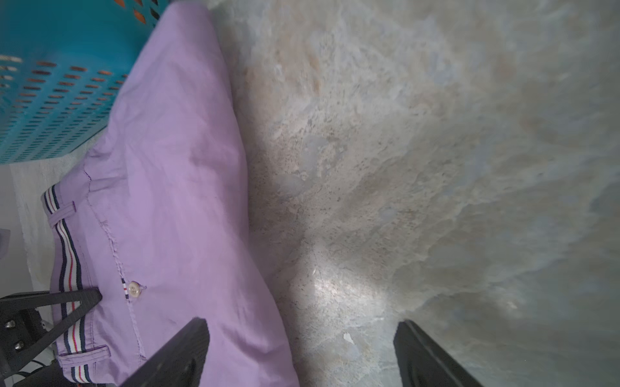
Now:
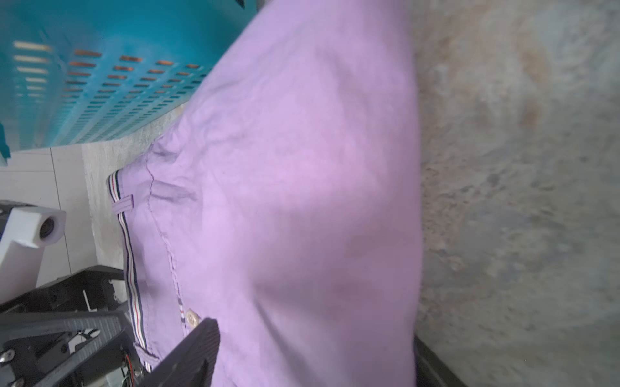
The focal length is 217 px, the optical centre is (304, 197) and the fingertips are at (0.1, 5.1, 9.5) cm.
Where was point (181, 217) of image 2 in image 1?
[116, 197]
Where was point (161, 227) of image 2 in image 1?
[101, 217]
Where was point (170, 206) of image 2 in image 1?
[105, 192]
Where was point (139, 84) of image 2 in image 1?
[84, 91]
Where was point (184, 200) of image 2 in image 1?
[117, 183]
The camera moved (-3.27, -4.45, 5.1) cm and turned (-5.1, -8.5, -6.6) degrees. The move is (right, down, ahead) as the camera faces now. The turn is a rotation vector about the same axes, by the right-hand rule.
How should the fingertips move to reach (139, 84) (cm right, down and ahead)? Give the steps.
Same point in image 1: (84, 91)
Lens distortion: small, but non-square pixels can throw off triangulation
Depth ≈ 10.0 cm
Right of the camera ≈ -7.6 cm
Down from the camera ≈ -4.9 cm
Offset = (right, down, depth) − fingertips = (-7.6, -4.9, 10.0) − (0.1, 5.1, 9.5) = (-7.7, -10.0, 0.5) cm
Would the fingertips close on that exact spot? no
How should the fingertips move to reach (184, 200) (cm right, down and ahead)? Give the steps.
Same point in image 1: (117, 183)
Lens distortion: small
Without the rotation = (117, 183) rotated by (5.1, 8.5, 6.6) degrees = (169, 148)
Parallax in y = 148 − 200 = -52 px
Pixels from centre = 148 − 197 = -49 px
Depth = (focal length × move down − pixels from centre × move ahead) / parallax = (217 × (-4.45) − (-49) × 5.1) / (-52) = (-965.65 − (-249.9)) / (-52) = -715.75 / (-52) = 13.8 cm
Right of the camera = (x − centre x) × depth / focal length = (184 − 304) × 13.8 / 217 = -7.6 cm
Down from the camera = (y − centre y) × depth / focal length = (200 − 197) × 13.8 / 217 = 0.2 cm
Offset = (right, down, depth) − fingertips = (-7.6, 0.2, 13.8) − (0.1, 5.1, 9.5) = (-7.7, -4.9, 4.3) cm
Would the fingertips close on that exact spot? no
